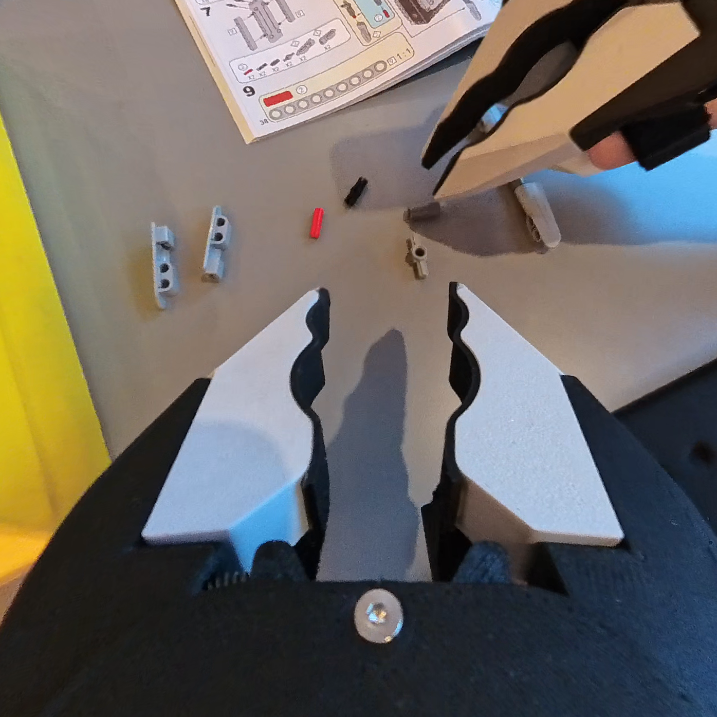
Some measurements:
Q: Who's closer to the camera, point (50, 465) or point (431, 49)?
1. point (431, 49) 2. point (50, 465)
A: 2
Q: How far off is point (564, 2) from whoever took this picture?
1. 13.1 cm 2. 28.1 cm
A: 1
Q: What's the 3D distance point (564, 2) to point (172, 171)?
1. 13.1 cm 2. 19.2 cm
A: 2
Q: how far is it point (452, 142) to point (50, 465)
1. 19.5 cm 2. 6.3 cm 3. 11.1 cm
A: 1
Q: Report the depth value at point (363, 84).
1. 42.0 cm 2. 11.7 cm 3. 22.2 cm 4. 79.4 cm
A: 3
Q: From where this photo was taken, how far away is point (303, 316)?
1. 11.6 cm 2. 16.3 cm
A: 1
